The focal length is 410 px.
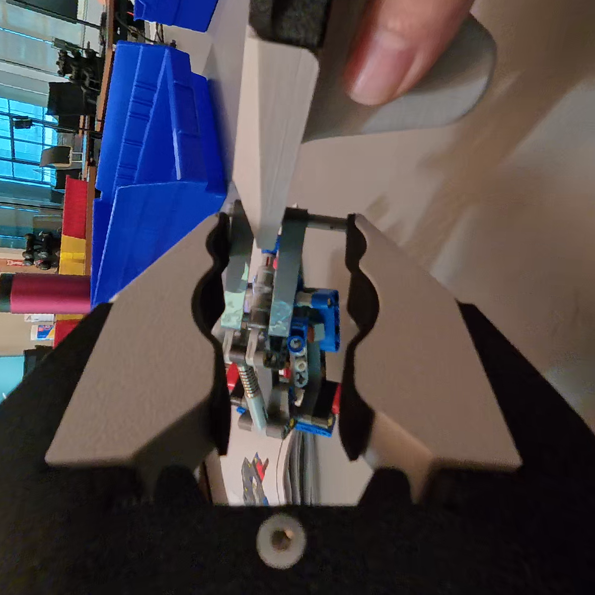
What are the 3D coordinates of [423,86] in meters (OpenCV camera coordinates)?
(0.030, -0.051, 0.094)

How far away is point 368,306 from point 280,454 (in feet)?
0.577

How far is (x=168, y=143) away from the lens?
1.794 ft

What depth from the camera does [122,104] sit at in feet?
1.595

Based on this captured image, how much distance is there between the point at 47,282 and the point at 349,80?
0.630 metres

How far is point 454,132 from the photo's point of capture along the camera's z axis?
0.547 ft

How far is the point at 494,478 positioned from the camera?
0.212 feet

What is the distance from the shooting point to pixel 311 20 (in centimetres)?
7.3

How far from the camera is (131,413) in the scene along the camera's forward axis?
2.79 inches

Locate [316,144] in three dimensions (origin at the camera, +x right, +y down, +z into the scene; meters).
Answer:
(0.012, -0.102, 0.258)

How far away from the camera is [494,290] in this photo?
0.153 m

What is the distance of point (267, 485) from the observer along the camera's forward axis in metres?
0.260

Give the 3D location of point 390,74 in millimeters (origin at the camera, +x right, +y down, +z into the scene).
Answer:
(19, -47, 82)

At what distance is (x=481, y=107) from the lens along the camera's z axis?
155 mm
